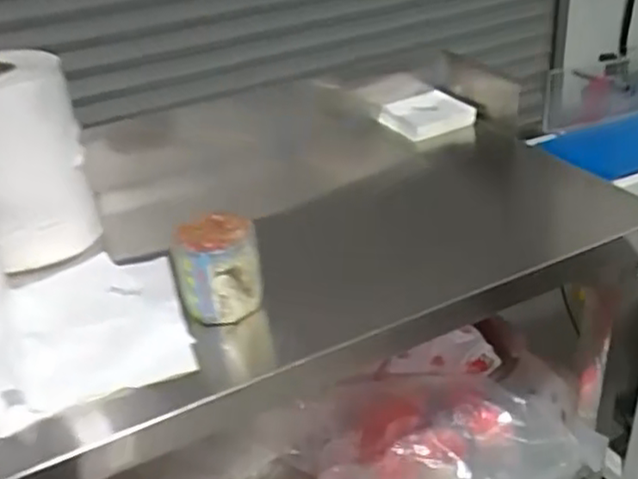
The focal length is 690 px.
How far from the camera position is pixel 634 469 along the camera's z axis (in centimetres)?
139.2

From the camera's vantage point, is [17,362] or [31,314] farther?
[31,314]

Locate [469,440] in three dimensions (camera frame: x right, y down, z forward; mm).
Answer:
(230, 307, 1048)

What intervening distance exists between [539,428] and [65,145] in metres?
0.83

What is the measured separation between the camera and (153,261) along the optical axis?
84.1 cm

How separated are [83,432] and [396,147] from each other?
739 mm

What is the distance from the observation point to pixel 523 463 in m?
1.05

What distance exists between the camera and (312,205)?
940 millimetres

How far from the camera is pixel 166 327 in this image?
2.404 feet

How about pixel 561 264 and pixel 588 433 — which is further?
pixel 588 433

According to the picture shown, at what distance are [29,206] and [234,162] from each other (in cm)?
52.1

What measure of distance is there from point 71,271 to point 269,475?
450mm

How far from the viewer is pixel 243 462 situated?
106.8 cm

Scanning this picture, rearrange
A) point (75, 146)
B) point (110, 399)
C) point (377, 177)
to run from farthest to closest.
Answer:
1. point (377, 177)
2. point (75, 146)
3. point (110, 399)

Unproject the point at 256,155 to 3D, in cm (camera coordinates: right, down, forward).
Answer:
(-11.6, -15.6, 128.3)

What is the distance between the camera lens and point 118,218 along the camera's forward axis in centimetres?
95.0

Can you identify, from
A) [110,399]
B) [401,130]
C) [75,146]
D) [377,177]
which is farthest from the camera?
[401,130]

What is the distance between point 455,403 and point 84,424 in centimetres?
68.0

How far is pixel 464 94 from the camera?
1259 millimetres

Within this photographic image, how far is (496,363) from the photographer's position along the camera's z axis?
49.54 inches

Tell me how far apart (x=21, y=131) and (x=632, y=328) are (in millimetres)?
1036

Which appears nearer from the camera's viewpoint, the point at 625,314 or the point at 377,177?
the point at 377,177

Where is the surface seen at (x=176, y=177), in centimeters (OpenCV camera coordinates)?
(-21.3, -9.3, 104.2)
